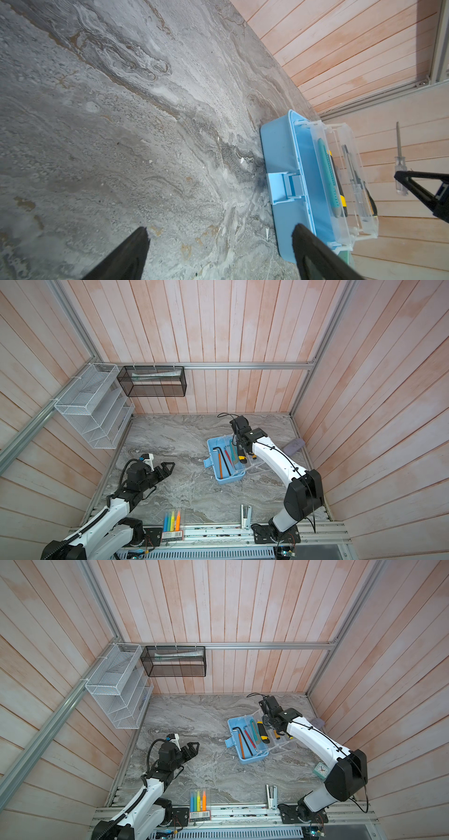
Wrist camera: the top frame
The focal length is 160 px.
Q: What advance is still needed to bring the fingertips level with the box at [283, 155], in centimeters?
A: The box at [283, 155]: 19.0 centimeters.
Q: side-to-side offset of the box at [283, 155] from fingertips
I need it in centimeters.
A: For the box at [283, 155]: 12.1 centimeters right.
